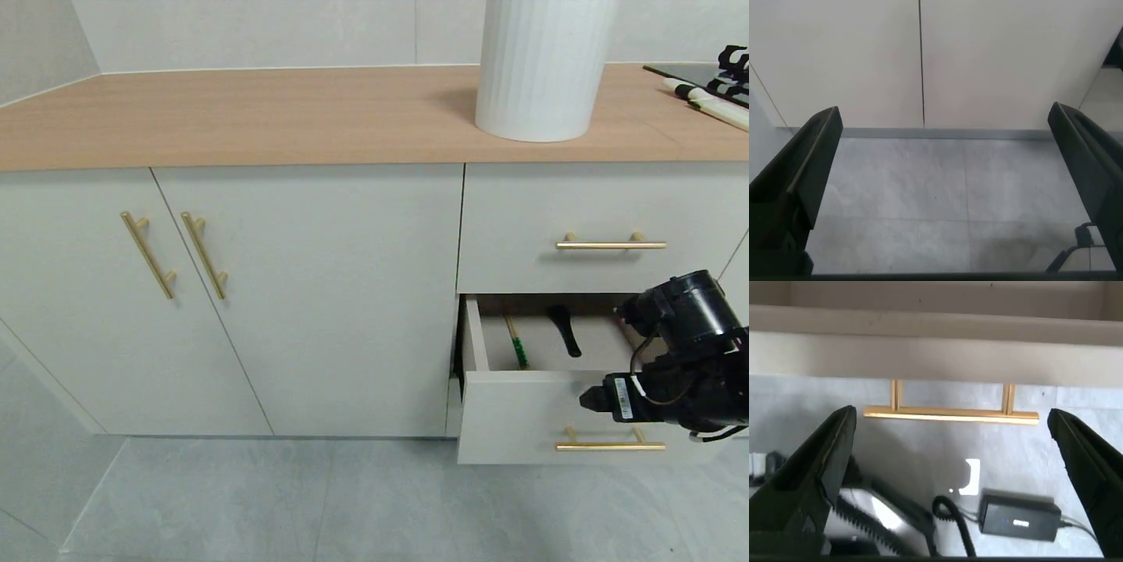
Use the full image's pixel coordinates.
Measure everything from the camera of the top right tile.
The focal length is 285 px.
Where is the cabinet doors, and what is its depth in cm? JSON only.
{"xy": [997, 36], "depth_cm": 61.1}
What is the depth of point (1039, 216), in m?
0.794
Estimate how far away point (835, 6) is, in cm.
56.3
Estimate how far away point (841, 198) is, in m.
0.844
